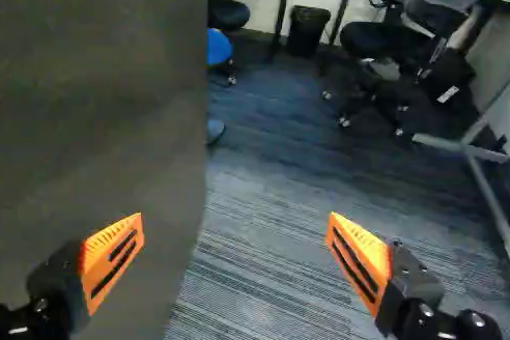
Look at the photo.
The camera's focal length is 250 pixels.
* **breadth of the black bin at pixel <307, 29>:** 32.6 centimetres
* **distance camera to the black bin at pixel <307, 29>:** 238.7 centimetres
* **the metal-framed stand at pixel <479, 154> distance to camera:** 146.6 centimetres
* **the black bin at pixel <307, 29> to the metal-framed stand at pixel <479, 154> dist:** 172.9 centimetres
